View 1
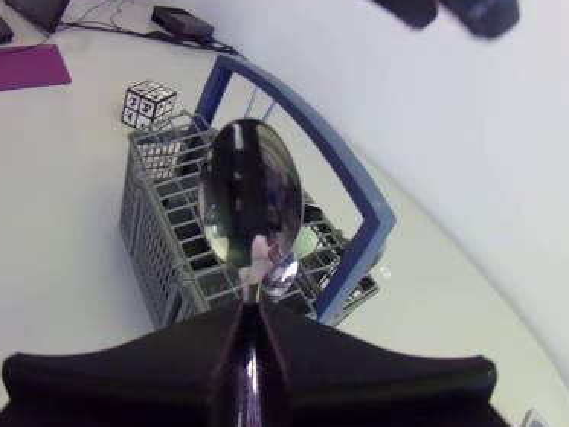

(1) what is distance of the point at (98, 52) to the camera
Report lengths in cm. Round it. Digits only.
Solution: 67
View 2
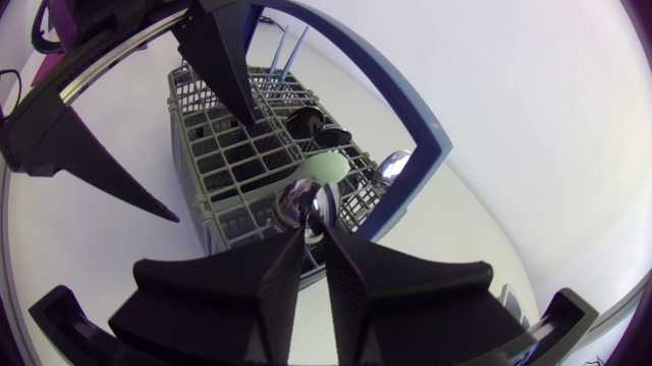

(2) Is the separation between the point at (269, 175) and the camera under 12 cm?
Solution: No
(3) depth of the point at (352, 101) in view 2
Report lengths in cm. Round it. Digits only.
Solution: 57
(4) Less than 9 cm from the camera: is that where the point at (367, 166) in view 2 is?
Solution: No
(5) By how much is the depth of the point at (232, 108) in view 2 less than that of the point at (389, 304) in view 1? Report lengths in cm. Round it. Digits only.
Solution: 31
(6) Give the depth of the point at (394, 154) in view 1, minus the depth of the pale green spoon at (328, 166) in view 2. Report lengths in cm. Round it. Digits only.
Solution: 59
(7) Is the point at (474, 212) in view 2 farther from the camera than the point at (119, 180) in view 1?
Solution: Yes
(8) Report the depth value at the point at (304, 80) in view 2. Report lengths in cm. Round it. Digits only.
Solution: 55
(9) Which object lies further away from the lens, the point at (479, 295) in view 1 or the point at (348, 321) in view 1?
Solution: point at (479, 295) in view 1
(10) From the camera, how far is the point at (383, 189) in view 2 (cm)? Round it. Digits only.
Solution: 19
